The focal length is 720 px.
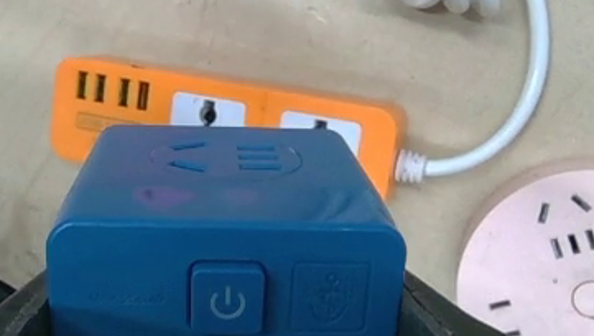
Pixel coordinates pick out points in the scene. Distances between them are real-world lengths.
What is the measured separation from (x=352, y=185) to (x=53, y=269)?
0.053 metres

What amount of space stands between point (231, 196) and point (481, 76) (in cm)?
21.3

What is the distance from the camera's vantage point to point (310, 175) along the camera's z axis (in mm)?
131

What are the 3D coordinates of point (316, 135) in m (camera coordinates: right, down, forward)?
(0.004, -0.007, 0.155)

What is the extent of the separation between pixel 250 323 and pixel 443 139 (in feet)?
0.716

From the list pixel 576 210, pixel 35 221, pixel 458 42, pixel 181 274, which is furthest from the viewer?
pixel 35 221

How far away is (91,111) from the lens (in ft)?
1.053

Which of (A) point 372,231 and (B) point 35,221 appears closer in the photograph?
(A) point 372,231

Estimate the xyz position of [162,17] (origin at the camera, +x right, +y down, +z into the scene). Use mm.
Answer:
(-65, -72, 339)

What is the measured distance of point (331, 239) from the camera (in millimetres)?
111

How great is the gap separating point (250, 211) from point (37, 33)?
0.286 meters

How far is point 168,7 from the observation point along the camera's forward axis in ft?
1.107

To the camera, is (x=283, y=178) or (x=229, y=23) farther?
(x=229, y=23)

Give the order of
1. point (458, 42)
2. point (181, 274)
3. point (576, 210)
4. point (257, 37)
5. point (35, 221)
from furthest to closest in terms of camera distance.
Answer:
point (35, 221) → point (257, 37) → point (458, 42) → point (576, 210) → point (181, 274)

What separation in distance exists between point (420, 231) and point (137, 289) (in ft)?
0.745

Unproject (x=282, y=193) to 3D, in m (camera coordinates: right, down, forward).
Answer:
(-0.003, 0.004, 0.121)

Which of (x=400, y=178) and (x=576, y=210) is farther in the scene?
(x=400, y=178)

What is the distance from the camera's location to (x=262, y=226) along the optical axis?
110 mm

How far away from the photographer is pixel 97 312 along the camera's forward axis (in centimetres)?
11.1

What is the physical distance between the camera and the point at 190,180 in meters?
0.125

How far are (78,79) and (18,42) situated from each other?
2.54 inches

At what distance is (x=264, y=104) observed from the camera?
301 mm

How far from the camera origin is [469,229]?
1.009ft
